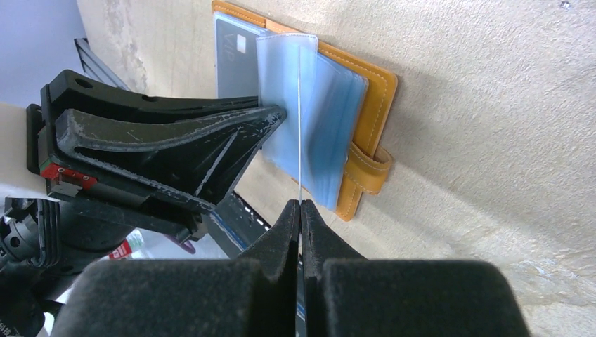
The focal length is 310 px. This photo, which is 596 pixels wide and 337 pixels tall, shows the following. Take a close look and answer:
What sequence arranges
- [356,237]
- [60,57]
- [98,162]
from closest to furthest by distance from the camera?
[98,162] < [356,237] < [60,57]

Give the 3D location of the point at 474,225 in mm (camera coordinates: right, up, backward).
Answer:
(83, -25, -148)

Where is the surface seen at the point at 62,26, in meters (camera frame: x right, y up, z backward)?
(-0.442, 0.271, -0.553)

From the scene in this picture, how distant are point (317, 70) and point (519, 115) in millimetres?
98

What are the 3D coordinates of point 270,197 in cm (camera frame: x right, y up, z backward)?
(-3.0, -2.2, -27.8)

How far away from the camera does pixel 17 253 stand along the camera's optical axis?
0.16 metres

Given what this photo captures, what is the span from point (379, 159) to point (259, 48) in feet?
0.33

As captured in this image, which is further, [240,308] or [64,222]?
[64,222]

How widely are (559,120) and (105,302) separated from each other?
14.2 centimetres

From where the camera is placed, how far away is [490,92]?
0.12 meters

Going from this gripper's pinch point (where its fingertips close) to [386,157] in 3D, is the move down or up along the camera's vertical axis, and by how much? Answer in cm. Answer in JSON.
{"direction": "up", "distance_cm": 2.4}

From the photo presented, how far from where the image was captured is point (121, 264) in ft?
0.11

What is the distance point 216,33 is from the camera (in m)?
0.22

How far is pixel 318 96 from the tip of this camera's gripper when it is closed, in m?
0.06

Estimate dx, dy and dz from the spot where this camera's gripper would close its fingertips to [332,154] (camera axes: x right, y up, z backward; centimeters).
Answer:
(1.8, 2.6, -3.2)

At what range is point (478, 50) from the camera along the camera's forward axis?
12.0 centimetres

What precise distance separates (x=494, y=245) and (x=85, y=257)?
218 millimetres

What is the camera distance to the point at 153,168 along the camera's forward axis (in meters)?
0.16

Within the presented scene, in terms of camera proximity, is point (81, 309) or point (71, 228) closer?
point (81, 309)

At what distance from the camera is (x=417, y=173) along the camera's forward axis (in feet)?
0.53

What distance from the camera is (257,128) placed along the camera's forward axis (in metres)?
0.19

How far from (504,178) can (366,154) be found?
0.07 metres

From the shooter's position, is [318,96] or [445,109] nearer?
[445,109]

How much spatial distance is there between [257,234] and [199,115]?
16.8 cm

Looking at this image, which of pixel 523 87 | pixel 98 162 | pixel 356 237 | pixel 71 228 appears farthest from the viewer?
pixel 356 237

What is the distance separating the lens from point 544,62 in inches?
4.21

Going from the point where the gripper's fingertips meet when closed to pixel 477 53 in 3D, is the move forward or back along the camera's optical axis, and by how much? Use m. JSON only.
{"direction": "back", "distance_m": 0.029}
